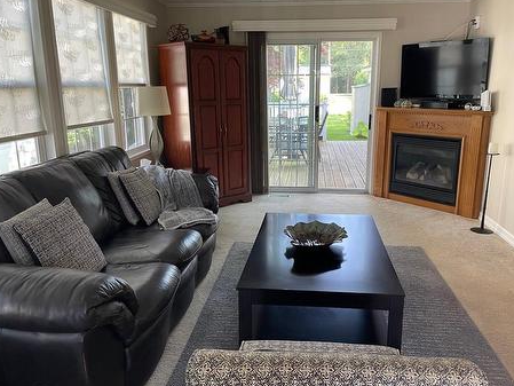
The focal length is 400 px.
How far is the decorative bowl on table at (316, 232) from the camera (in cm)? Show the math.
Edge pixels: (285, 234), (347, 232)
True span ≈ 36.6 cm
Span in the image = sqrt((347 - 285)^2 + (234 - 232)^2) = 62 px
Distance = focal length * true span / span in the image = 400 * 36.6 / 62 = 236.1 cm
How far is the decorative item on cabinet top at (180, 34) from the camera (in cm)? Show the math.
Edge pixels: (167, 32), (190, 32)
True span ≈ 27.1 cm
Span in the image = 190 - 167 = 23 px
Distance = focal length * true span / span in the image = 400 * 27.1 / 23 = 471.3 cm
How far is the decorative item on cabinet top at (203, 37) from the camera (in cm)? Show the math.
Edge pixels: (191, 36), (215, 36)
True span ≈ 28.5 cm
Span in the image = 215 - 191 = 24 px
Distance = focal length * true span / span in the image = 400 * 28.5 / 24 = 475.0 cm
